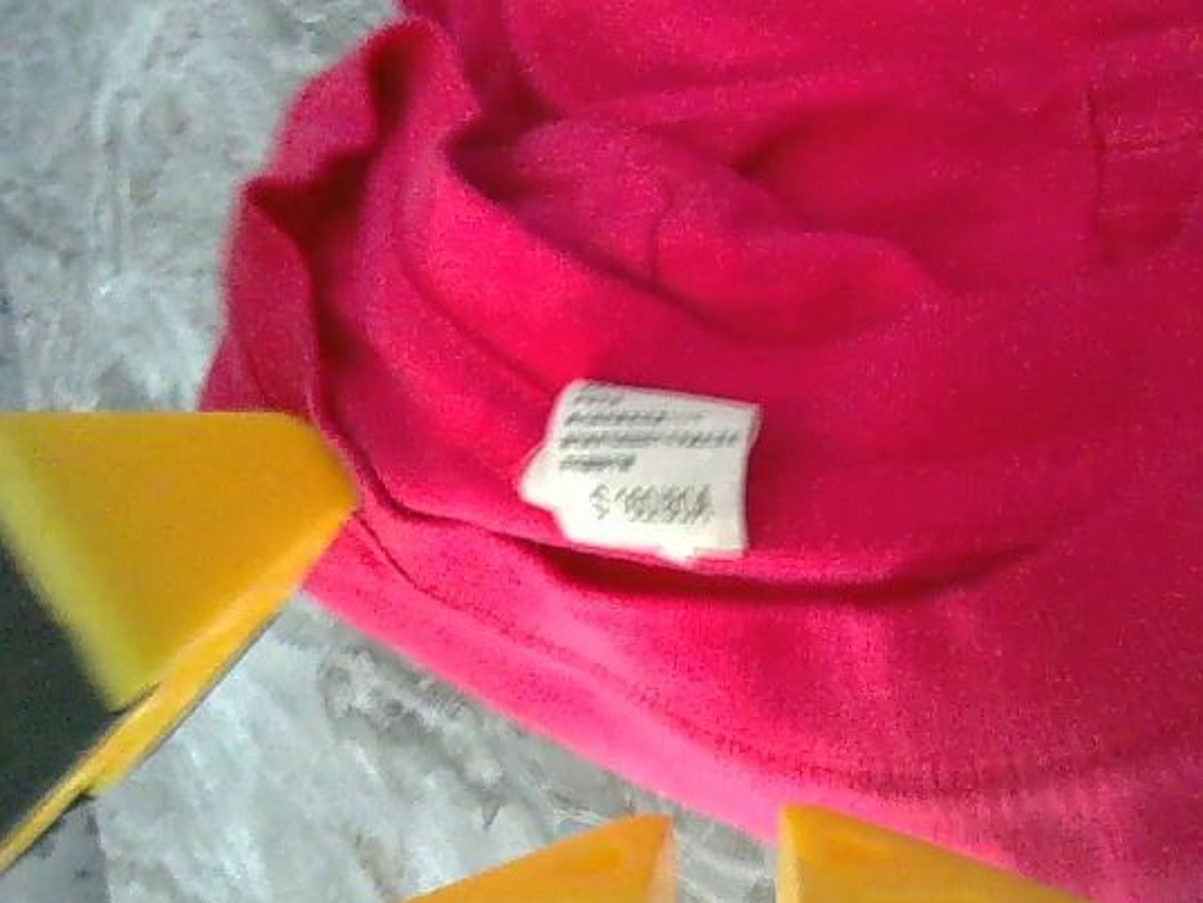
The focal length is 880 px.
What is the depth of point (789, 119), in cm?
11.7
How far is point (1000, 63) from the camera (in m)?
0.110
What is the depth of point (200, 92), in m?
0.301
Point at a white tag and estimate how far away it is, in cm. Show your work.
Pixel: (637, 469)
Opposite edges: (628, 549), (651, 391)
Span in the image = sqrt((651 - 628)^2 + (549 - 391)^2) = 160 px
Real span ≈ 1.9 cm
Distance = focal length * real span / span in the image = 880 * 1.9 / 160 = 10.4 cm
